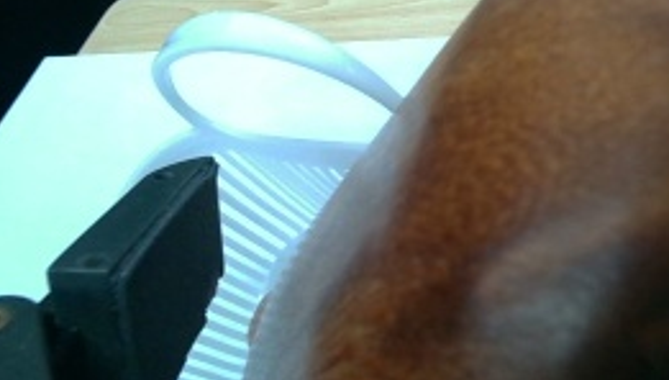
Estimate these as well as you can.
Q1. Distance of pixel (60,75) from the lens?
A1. Approximately 50.3cm.

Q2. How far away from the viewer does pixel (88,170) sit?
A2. Approximately 40.7cm.

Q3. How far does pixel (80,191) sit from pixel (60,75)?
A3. Approximately 16.1cm.

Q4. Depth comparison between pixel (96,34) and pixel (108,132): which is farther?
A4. Pixel (96,34).

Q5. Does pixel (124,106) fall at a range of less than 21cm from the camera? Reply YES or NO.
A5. NO.

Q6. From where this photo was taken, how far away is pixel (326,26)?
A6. Approximately 39.2cm.

